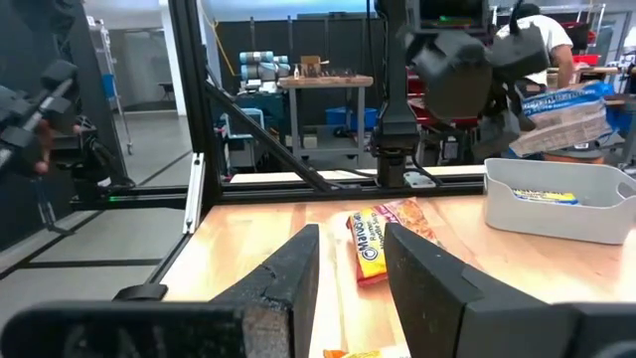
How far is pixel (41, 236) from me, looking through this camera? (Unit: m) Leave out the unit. 2.38
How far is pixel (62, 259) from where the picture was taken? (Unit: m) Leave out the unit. 2.07
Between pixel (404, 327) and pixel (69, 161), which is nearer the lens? pixel (404, 327)
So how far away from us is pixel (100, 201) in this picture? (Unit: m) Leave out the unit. 0.65
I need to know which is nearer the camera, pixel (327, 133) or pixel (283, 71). pixel (283, 71)
